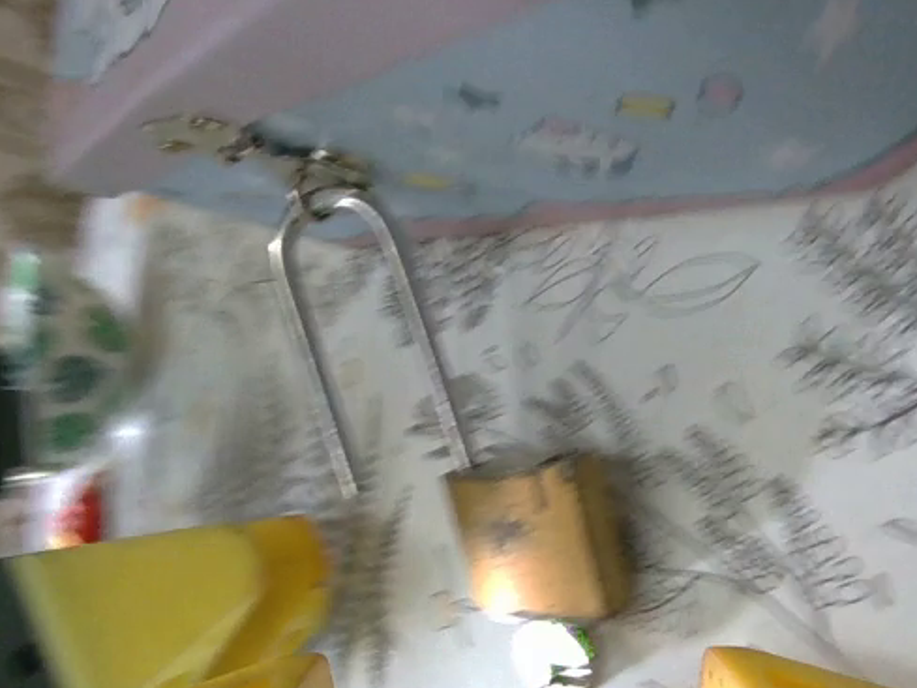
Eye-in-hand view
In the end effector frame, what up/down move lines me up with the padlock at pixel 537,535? up 5 mm
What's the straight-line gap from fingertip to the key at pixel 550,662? roughly 37 mm
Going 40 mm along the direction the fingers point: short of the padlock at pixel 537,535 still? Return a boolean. false
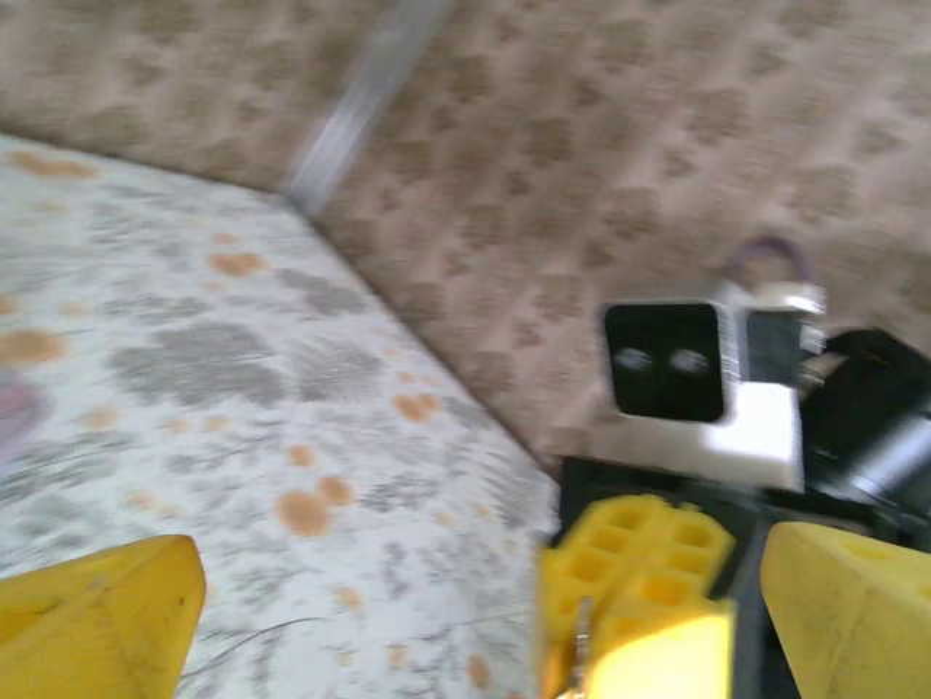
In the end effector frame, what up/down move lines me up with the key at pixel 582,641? down 38 mm
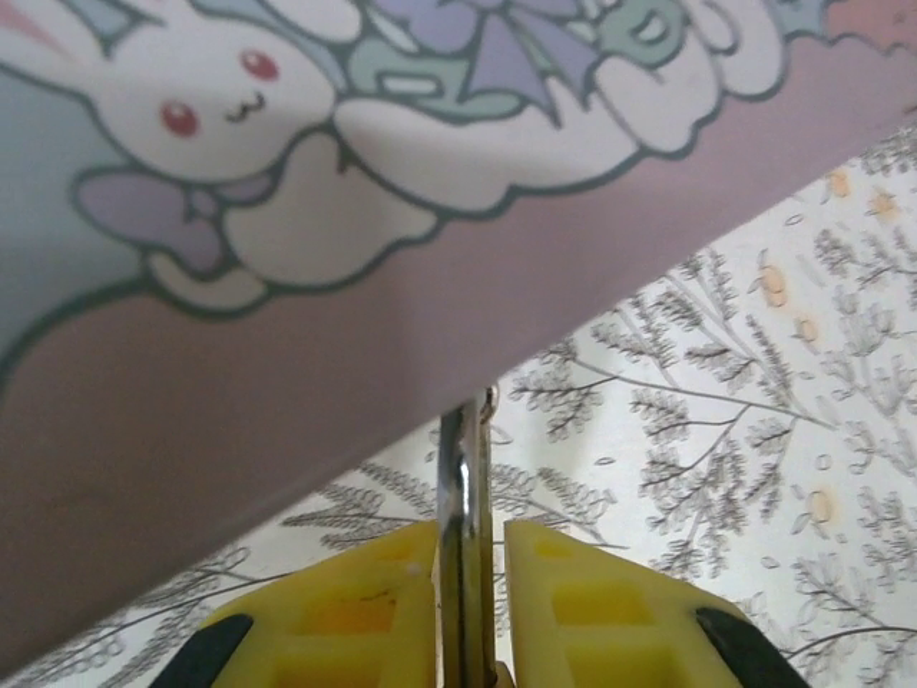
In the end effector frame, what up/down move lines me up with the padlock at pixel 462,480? up 22 mm
